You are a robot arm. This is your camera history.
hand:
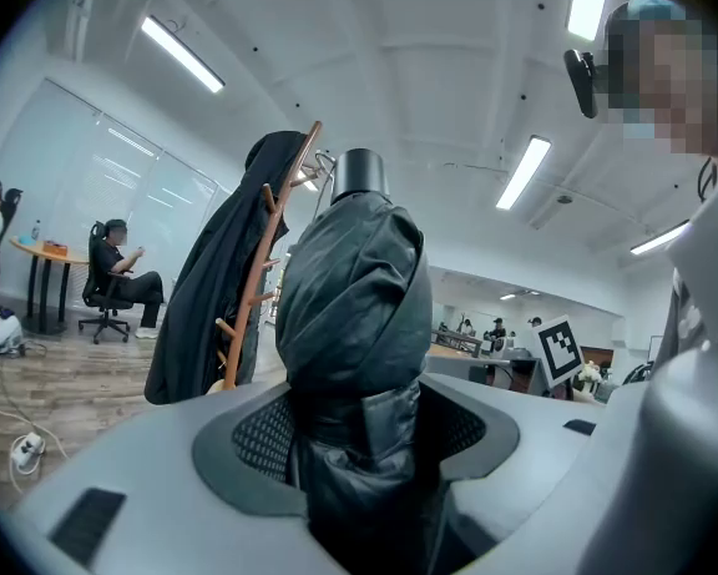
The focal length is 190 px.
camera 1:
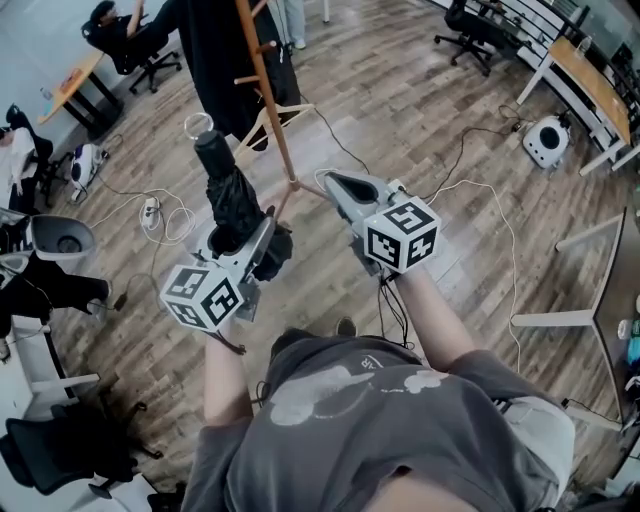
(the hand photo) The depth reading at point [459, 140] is 2.28 m.
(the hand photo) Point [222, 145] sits 2.39 m from the camera.
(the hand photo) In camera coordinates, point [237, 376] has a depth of 0.53 m.
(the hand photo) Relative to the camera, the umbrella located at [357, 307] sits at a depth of 0.08 m.
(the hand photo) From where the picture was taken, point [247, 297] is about 0.51 m away.
